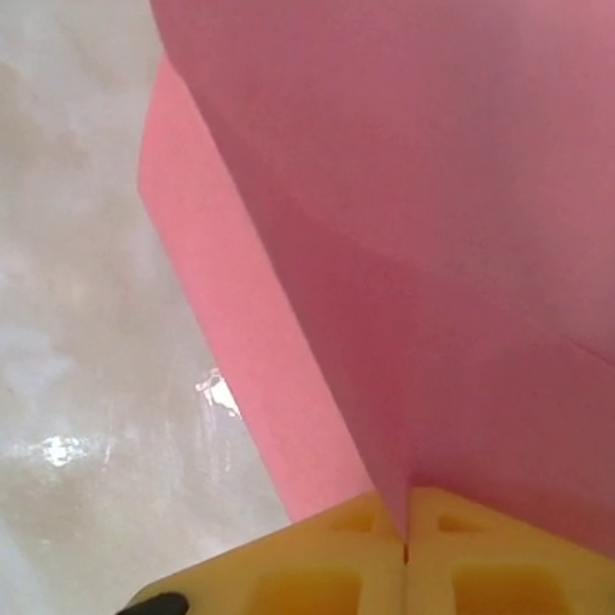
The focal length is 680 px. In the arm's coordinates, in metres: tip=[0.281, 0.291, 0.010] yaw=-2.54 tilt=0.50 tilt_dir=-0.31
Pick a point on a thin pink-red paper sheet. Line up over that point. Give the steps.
Thin pink-red paper sheet: pixel (531, 135)
Going straight down, the gripper lands at: (414, 516)
Error right in the picture ≈ 0.016 m
Error up in the picture ≈ 0.052 m
Picture right, in the arm's axes = (cos(yaw), sin(yaw)) = (cos(-2.54), sin(-2.54)) = (-0.824, -0.566)
Picture up, in the arm's axes = (-sin(yaw), cos(yaw)) = (0.566, -0.824)
Move = error right · picture right + error up · picture up = 0.016 · (-0.824, -0.566) + 0.052 · (0.566, -0.824) = (0.016, -0.052) m
New position = tip + move = (0.281, 0.291) + (0.016, -0.052) = (0.297, 0.239) m
Distance to move = √(0.016² + (-0.052)²) = 0.054 m
Lined up before the move (within 0.02 m)? 0.054 ≥ 0.02, so no
